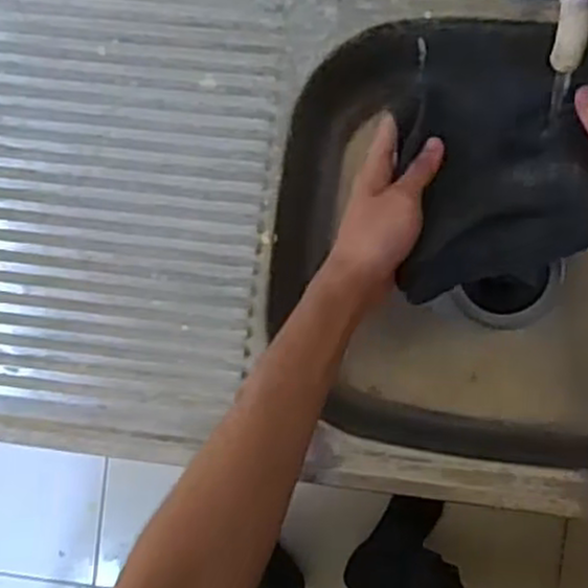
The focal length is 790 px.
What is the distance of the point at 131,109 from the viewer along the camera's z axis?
0.695 metres

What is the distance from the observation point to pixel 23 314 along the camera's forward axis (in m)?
0.691

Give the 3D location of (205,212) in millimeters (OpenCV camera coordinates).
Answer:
(-73, -65, 673)

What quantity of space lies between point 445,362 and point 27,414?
38.2 centimetres

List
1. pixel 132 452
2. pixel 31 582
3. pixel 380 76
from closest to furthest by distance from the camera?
pixel 132 452 → pixel 380 76 → pixel 31 582

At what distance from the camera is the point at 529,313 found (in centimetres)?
72.7

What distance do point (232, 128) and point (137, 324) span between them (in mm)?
182

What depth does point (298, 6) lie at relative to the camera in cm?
67.6

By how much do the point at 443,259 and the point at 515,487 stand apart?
18.7 centimetres

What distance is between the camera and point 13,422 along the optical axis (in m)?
0.687

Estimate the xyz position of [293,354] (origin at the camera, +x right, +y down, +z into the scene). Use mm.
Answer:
(0, 40, 518)

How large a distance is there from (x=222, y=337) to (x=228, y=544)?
0.237 meters

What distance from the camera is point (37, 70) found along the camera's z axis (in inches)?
27.91

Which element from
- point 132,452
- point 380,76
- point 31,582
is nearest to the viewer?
point 132,452

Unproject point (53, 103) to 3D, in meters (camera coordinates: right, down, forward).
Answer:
(-0.203, -0.159, 0.708)

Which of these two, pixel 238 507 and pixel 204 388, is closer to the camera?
pixel 238 507

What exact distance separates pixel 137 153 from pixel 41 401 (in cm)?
22.6

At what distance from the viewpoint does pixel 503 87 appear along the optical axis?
66.4 centimetres

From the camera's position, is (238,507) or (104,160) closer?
(238,507)

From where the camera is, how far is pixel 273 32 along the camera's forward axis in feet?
2.228

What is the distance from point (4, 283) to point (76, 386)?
0.108 metres

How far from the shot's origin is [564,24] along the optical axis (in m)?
0.526

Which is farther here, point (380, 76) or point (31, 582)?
point (31, 582)
